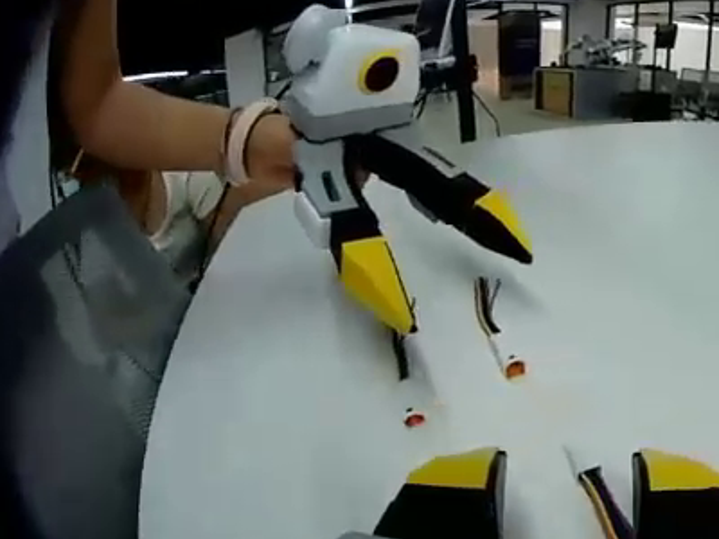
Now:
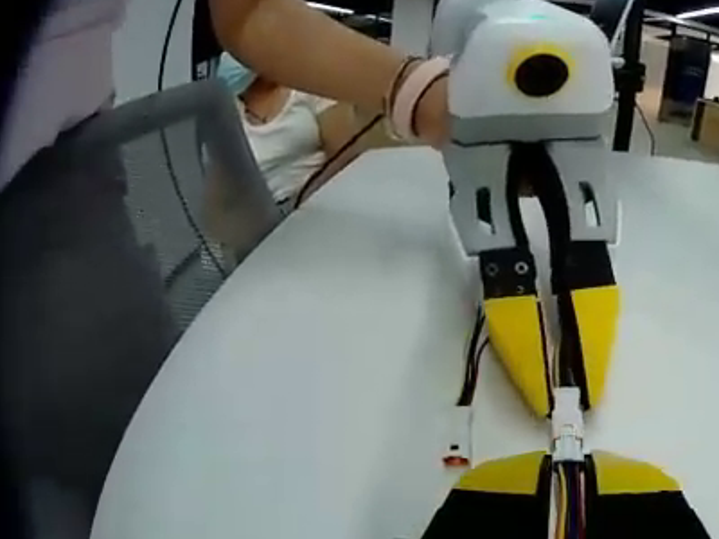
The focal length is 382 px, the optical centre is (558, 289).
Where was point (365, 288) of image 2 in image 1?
[288, 329]
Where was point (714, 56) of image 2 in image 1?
[544, 24]
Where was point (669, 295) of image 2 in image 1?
[543, 254]
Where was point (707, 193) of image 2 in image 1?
[557, 157]
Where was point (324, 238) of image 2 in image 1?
[234, 300]
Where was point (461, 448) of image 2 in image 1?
[417, 422]
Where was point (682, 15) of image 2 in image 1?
out of view
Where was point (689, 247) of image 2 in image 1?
[550, 209]
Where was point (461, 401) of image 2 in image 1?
[403, 387]
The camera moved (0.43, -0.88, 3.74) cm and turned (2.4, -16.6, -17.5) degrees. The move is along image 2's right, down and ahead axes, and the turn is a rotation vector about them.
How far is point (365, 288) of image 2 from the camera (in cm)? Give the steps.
In image 1: (288, 329)
Lens distortion: too large to triangulate
Estimated depth ≈ 22.4 cm
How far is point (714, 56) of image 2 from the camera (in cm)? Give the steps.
In image 1: (544, 24)
Lens distortion: too large to triangulate
Estimated depth ≈ 501.0 cm
